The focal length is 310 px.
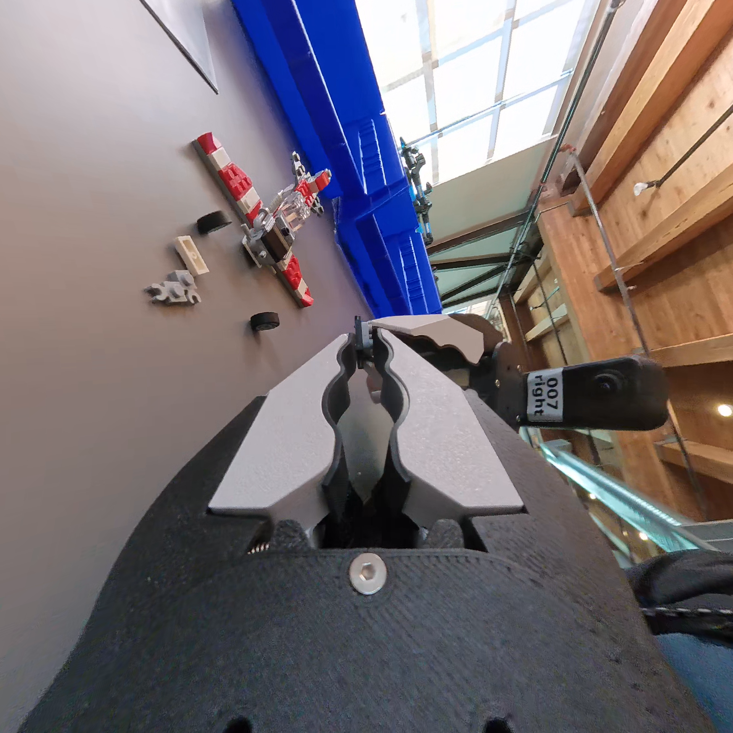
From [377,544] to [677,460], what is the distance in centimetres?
522.4

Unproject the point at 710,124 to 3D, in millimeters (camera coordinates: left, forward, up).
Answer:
(-2924, 2616, 2060)

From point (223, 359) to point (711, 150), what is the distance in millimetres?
4367

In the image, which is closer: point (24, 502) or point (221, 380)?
point (24, 502)

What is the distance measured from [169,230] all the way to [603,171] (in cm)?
508.6

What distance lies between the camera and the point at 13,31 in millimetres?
92

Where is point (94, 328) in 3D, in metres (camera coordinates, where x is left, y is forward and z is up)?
(0.081, 0.092, 0.011)

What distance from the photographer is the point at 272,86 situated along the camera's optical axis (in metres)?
0.312

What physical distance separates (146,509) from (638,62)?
188.36 inches

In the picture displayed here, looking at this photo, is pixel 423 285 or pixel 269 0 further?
pixel 423 285

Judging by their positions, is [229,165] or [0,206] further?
[229,165]

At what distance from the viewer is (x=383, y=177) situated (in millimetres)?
394

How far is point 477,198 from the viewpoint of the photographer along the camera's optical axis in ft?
15.262

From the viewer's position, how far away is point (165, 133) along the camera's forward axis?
0.143m

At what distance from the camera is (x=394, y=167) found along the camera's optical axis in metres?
0.405

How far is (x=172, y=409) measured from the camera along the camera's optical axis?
109 millimetres

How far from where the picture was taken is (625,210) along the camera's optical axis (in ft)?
12.669

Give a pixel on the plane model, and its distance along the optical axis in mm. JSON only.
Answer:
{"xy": [273, 221], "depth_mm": 181}
